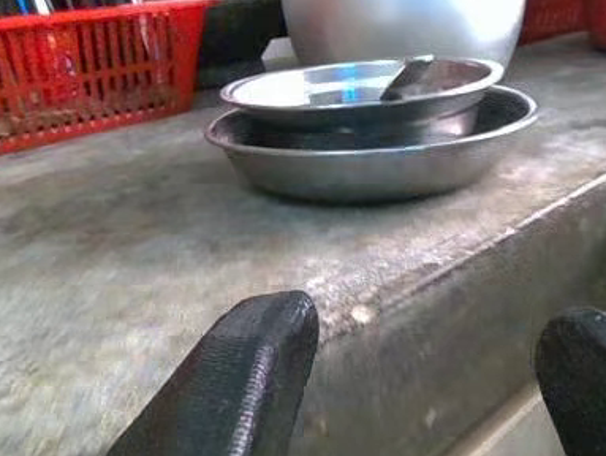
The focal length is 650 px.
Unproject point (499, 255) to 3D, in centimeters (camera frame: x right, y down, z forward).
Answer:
(7.5, 1.0, 23.7)

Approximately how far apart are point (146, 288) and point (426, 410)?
0.357 feet

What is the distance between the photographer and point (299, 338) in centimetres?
9.4

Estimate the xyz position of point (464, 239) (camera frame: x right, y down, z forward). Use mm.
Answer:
(61, 4, 236)

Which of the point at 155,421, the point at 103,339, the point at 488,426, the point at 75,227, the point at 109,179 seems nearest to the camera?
the point at 155,421

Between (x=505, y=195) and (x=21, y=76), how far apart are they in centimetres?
33.2

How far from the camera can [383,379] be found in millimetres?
208

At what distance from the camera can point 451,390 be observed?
23.7 cm

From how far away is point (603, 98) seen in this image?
43.3 centimetres

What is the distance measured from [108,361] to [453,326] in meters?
0.12

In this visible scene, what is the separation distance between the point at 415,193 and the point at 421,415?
0.311ft

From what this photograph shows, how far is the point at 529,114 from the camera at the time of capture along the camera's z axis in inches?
10.82

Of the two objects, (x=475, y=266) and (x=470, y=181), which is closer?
(x=475, y=266)

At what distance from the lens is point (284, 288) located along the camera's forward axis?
0.708 feet

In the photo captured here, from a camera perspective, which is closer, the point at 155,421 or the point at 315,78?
the point at 155,421

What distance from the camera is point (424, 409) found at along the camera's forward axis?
8.98 inches

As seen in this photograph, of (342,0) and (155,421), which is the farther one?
(342,0)

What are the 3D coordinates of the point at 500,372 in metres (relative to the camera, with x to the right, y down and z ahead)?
(0.083, 0.061, 0.259)

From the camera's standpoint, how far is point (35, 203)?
0.35m

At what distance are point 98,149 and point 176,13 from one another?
4.88 inches

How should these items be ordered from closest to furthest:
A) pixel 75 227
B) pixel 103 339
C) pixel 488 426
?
pixel 103 339
pixel 488 426
pixel 75 227

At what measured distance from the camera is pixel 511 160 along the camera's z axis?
320mm

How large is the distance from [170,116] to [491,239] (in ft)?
1.15
